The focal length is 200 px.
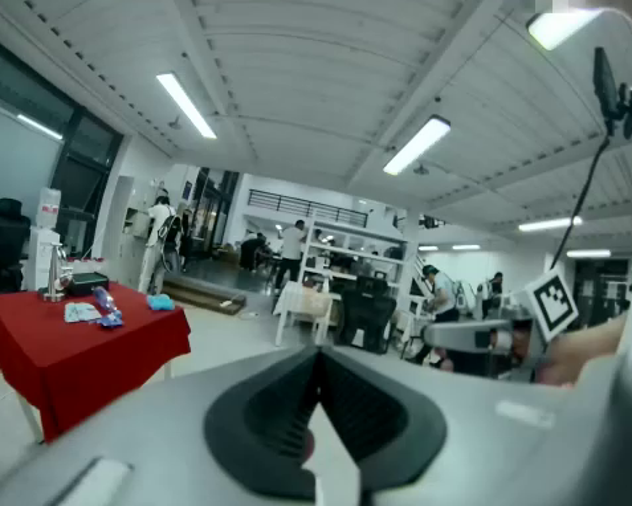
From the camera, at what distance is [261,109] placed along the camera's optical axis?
2.219 m

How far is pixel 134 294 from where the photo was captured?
0.911m

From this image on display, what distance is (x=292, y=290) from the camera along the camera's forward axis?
8.129 ft

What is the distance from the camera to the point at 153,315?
0.774 metres

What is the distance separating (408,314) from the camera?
265.6 cm

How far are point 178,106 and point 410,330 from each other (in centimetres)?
466.8

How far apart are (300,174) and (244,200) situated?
5.863 feet

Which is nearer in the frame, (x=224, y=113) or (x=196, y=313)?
(x=224, y=113)

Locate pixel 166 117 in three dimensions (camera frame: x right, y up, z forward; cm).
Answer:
(-243.2, 221.3, 241.7)

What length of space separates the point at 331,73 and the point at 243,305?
147.52 inches

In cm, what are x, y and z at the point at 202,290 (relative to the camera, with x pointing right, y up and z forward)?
(-214.3, -71.5, 343.4)

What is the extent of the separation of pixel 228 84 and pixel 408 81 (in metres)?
1.908

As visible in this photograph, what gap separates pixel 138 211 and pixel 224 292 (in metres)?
2.100

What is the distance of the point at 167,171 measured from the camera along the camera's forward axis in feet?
11.839

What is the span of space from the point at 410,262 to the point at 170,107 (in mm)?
5043

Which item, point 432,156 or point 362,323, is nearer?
point 362,323

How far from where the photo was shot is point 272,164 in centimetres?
388.1

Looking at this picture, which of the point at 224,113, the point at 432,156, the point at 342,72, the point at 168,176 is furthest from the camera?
the point at 168,176

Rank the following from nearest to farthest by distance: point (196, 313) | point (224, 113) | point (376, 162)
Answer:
point (224, 113) → point (196, 313) → point (376, 162)

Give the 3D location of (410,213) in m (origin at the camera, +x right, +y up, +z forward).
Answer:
(2.098, 0.872, 4.181)

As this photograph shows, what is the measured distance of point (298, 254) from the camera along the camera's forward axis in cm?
397.6

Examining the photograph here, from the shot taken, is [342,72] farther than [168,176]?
No

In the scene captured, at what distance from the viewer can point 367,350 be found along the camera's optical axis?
1770 mm
